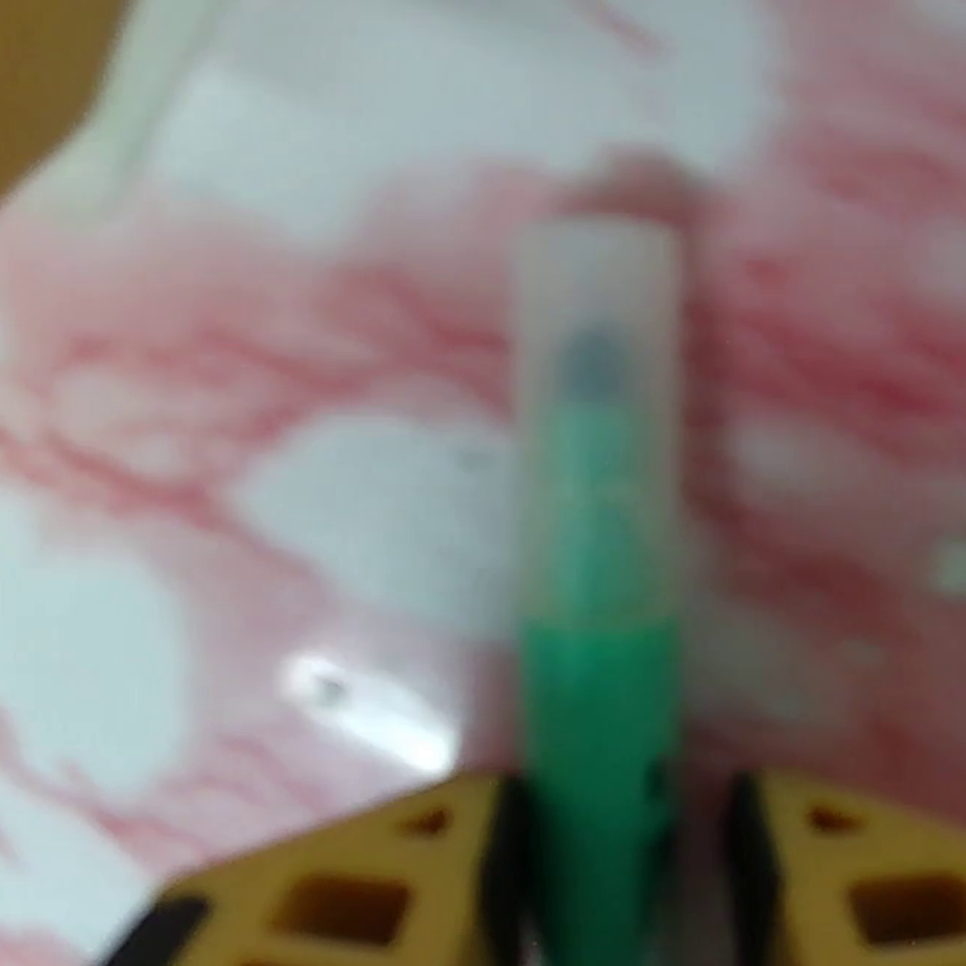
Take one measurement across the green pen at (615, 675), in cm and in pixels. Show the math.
True size: about 1.5 cm
Edge pixels: (519, 675), (680, 675)
Apparent size = 680 - 519 = 161 px
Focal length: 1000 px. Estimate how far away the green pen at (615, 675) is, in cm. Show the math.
Distance = focal length * true size / apparent size = 1000 * 1.5 / 161 = 9.3 cm
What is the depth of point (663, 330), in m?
0.091
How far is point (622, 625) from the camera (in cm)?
8.6
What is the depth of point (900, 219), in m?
0.093
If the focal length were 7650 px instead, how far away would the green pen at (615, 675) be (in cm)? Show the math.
Distance = focal length * true size / apparent size = 7650 * 1.5 / 161 = 71.3 cm
